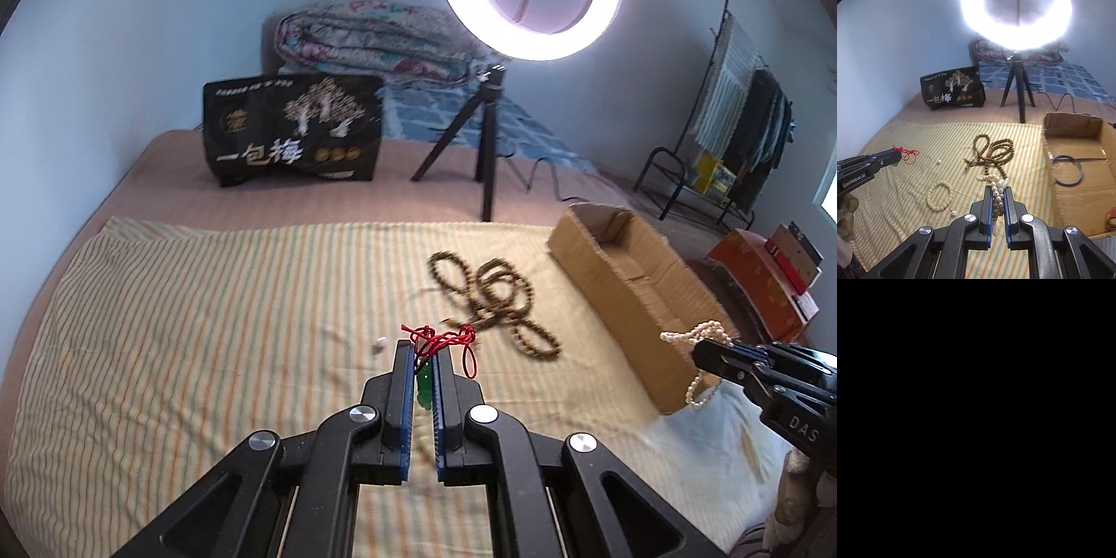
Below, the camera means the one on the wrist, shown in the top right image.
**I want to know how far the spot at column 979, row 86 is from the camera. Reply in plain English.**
The distance from the camera to the spot at column 979, row 86 is 0.459 m.

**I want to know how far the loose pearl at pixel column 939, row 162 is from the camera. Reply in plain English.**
The distance from the camera to the loose pearl at pixel column 939, row 162 is 0.322 m.

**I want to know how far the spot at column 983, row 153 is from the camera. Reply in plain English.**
The distance from the camera to the spot at column 983, row 153 is 0.322 m.

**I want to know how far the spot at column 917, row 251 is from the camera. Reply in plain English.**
The distance from the camera to the spot at column 917, row 251 is 0.049 m.

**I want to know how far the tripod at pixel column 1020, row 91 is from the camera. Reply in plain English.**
The distance from the camera to the tripod at pixel column 1020, row 91 is 0.370 m.

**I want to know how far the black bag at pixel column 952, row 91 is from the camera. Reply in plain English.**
The distance from the camera to the black bag at pixel column 952, row 91 is 0.483 m.

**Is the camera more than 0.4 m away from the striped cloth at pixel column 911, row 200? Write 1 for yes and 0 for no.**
0

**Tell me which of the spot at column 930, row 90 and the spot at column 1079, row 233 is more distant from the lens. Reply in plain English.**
As for the spot at column 930, row 90 and the spot at column 1079, row 233, the farther away is the spot at column 930, row 90.

